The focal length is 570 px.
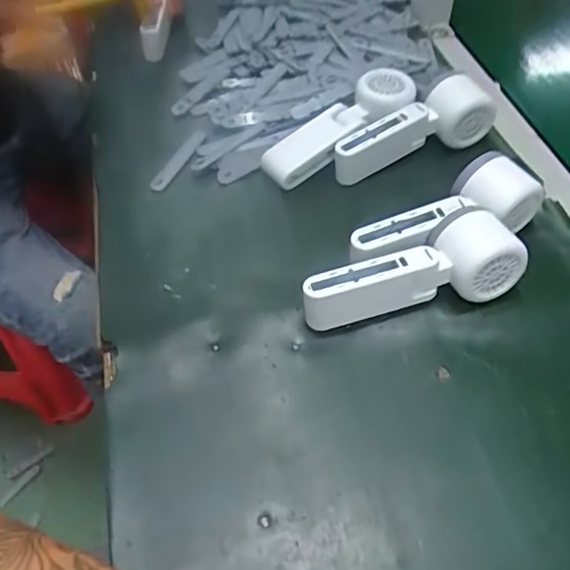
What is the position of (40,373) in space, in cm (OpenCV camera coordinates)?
(-46.9, 17.0, 109.4)

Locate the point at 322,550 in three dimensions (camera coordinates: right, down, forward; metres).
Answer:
(0.022, 0.158, 0.339)

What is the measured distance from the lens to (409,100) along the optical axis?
0.56 m

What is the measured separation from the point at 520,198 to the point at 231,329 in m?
0.25

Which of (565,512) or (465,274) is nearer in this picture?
(565,512)

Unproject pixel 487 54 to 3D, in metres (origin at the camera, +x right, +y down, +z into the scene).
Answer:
(0.275, -0.313, 0.773)

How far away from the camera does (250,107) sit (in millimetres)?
620

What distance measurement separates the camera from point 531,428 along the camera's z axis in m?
0.38

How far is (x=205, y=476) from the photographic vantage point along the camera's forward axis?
1.223ft

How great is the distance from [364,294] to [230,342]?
0.350 ft

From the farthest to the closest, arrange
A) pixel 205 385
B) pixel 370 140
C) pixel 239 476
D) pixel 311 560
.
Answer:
pixel 370 140 → pixel 205 385 → pixel 239 476 → pixel 311 560

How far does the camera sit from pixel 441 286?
43.9cm

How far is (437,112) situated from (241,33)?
1.120 ft

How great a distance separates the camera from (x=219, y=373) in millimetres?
412

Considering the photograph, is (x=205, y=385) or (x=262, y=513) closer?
(x=262, y=513)

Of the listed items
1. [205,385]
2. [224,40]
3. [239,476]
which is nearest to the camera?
[239,476]

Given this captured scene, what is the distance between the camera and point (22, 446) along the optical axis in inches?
45.78

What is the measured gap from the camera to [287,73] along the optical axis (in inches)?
25.56

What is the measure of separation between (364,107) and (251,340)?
0.27 metres

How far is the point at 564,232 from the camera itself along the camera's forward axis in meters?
0.49

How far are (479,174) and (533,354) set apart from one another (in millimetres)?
156

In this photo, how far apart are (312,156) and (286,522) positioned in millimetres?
324

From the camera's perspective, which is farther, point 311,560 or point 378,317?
point 378,317
